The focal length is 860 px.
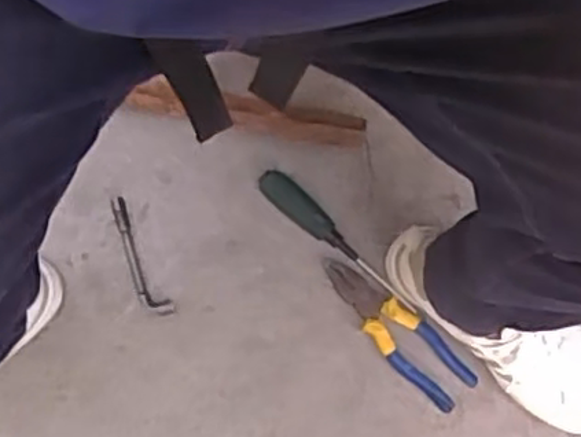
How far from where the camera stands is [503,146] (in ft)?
1.59

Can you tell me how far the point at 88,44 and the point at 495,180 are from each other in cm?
25.7

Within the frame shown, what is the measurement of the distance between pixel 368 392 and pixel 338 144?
0.871ft

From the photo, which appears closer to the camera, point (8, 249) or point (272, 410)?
point (8, 249)

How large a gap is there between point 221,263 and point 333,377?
0.17 meters

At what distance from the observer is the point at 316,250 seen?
2.996ft

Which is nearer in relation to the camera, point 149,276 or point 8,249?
point 8,249

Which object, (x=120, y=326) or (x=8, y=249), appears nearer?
(x=8, y=249)

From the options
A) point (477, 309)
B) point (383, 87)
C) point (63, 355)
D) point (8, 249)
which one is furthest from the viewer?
point (63, 355)

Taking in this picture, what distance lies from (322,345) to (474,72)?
0.47 metres

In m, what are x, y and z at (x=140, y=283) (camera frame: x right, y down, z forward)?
(-0.158, 0.069, 0.910)

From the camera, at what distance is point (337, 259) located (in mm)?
910

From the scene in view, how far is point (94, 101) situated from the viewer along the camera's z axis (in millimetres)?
515

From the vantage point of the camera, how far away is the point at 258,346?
909 millimetres

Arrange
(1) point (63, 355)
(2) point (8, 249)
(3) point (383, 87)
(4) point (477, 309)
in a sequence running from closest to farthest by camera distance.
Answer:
1. (2) point (8, 249)
2. (3) point (383, 87)
3. (4) point (477, 309)
4. (1) point (63, 355)

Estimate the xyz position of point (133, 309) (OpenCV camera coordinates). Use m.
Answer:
(-0.164, 0.096, 0.903)

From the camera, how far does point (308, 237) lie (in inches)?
36.04

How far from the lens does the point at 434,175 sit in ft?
3.07

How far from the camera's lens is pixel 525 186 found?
47.8cm

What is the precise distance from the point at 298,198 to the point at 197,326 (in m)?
0.17

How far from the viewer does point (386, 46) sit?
53.7 cm

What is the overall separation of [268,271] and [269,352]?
8.5 cm

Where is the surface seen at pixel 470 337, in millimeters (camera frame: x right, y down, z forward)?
(172, 113, 816)
